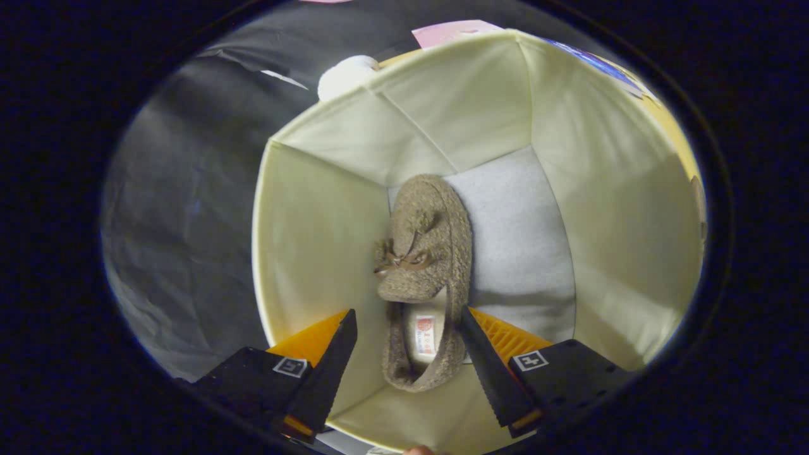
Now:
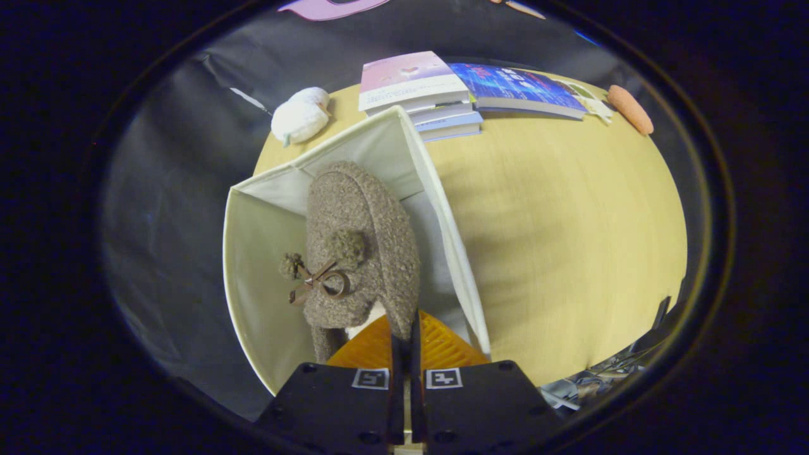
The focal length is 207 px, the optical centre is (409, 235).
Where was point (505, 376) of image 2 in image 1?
on the gripper
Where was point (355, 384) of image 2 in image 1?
on the gripper
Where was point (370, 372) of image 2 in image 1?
on the gripper
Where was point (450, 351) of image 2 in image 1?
on the gripper
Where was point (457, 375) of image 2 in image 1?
on the gripper
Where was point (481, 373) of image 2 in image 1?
on the gripper
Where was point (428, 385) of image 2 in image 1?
on the gripper
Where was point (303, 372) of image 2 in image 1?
on the gripper
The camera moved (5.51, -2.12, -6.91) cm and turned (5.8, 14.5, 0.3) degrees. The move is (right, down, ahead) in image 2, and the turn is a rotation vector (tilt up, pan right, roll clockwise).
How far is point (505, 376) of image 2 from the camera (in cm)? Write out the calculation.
In image 1: it moves with the camera, so can't triangulate
Estimated depth ≈ 5.5 cm
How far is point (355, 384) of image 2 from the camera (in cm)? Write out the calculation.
In image 1: it moves with the camera, so can't triangulate
Estimated depth ≈ 5.6 cm
